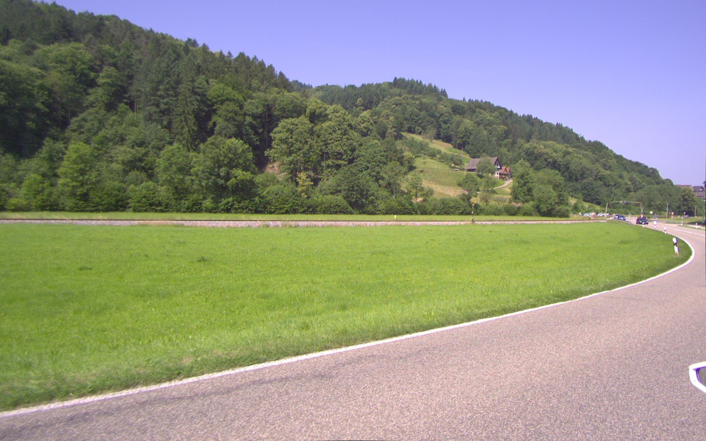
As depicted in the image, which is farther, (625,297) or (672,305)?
(625,297)

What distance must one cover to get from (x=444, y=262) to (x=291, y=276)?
33.2 ft

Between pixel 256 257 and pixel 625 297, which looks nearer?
pixel 625 297

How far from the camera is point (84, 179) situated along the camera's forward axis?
247ft

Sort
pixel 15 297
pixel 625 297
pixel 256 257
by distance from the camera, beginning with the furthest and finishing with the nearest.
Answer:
pixel 256 257 → pixel 15 297 → pixel 625 297

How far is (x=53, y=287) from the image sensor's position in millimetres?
13055

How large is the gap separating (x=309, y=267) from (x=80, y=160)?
79371mm

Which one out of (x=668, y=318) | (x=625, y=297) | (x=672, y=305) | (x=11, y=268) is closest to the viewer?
(x=668, y=318)

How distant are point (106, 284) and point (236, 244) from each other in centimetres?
1289

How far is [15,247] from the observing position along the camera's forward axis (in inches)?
890

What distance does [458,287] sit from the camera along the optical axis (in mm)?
12994

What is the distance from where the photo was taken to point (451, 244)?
101 ft

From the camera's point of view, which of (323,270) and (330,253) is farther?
(330,253)

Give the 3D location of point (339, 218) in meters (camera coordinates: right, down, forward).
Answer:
(-2.81, -0.73, 62.67)

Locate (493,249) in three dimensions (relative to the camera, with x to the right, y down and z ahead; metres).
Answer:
(11.04, 2.04, 29.05)

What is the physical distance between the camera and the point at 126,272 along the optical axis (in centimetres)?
1655

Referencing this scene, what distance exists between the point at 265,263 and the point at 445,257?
39.5ft

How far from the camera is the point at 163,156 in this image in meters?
79.4

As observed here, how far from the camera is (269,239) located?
30781 mm

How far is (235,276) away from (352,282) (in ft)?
17.7

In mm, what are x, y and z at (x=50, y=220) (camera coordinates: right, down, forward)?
(-33811, -292, 40100)

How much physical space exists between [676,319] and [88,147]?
95.9 meters

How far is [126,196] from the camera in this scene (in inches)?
3144
